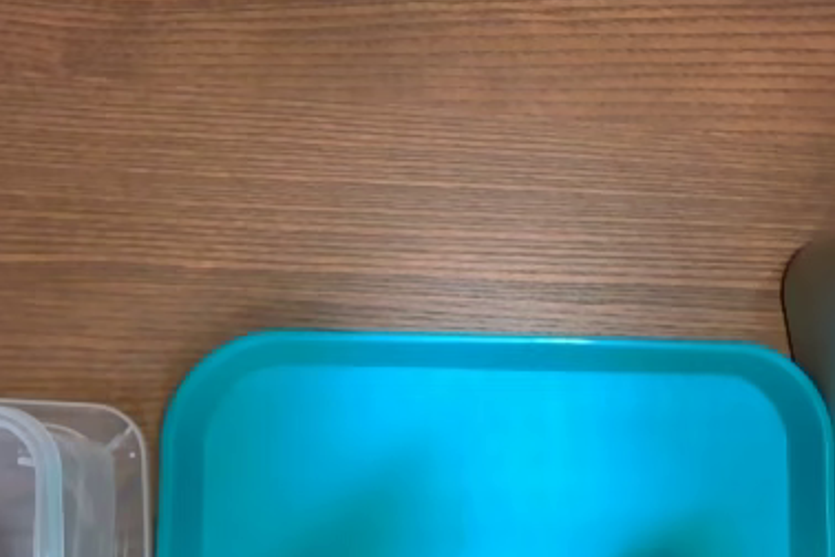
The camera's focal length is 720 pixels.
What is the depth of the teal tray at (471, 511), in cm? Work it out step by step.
Physical size ≈ 29.9 cm
Opposite edges: (160, 554), (833, 554)
Size in pixels = 833 − 160 = 673 px
Depth = focal length × physical size ÷ size in pixels = 720 × 29.9 ÷ 673 = 32.0 cm
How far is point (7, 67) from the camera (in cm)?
30.6
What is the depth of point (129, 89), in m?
0.314
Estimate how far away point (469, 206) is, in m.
0.334
